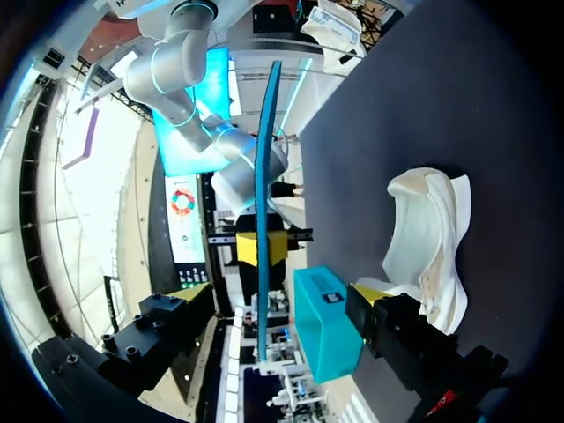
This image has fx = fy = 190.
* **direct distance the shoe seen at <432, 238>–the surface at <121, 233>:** 20.1 ft.
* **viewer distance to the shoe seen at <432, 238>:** 0.5 ft.
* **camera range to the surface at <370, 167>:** 1.3 ft.
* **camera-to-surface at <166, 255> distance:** 18.7 ft.
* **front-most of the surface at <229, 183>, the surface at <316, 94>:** The surface at <229, 183>.
